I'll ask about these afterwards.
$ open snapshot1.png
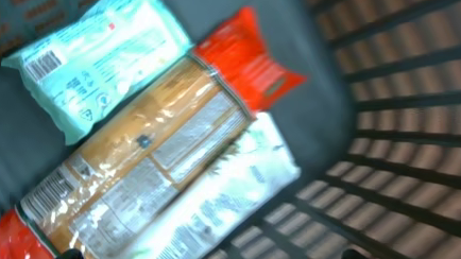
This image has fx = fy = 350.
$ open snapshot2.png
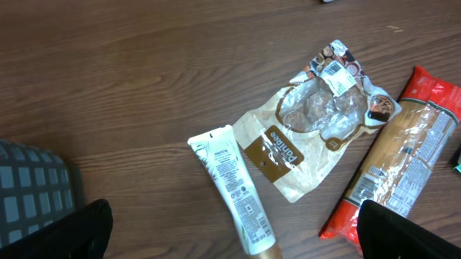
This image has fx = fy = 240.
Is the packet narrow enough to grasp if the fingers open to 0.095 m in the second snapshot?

no

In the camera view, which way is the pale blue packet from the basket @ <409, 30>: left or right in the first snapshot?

left

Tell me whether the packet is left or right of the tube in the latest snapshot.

right

